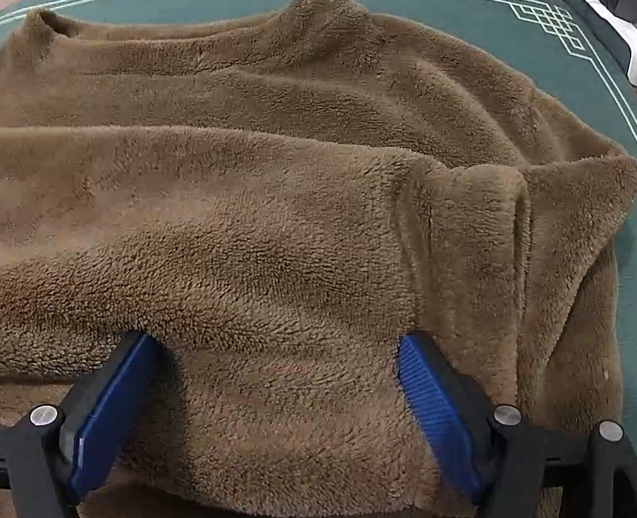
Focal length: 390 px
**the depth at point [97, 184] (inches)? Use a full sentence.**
The z-distance from the camera to point [97, 184] is 4.8 in.

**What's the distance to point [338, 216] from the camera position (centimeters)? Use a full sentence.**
Measured from the camera, point [338, 216] is 11.4 cm away.

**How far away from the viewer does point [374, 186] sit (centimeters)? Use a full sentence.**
Point [374, 186] appears at a camera distance of 11.7 cm.

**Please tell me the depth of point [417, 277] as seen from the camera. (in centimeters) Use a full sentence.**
Relative to the camera, point [417, 277] sits at a depth of 11.2 cm.

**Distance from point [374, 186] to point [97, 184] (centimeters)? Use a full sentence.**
Between point [97, 184] and point [374, 186], the distance is 9.7 cm.

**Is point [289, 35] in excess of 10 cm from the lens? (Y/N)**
Y.

